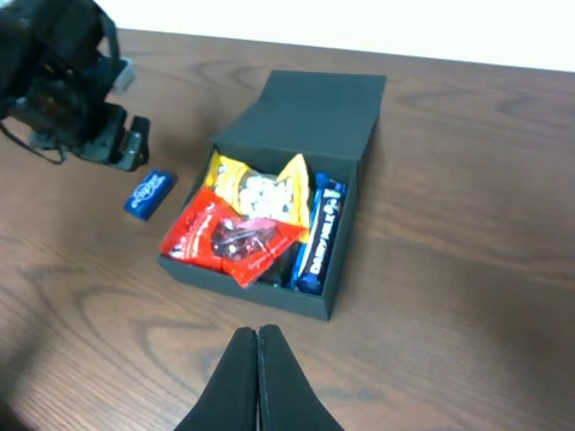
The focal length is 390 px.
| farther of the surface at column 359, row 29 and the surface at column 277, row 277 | the surface at column 359, row 29 |
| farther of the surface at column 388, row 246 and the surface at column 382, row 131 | the surface at column 382, row 131 |
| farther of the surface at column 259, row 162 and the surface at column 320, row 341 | the surface at column 259, row 162 |
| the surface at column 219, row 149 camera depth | 52.7 centimeters |
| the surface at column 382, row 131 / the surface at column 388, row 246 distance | 19.2 centimeters |
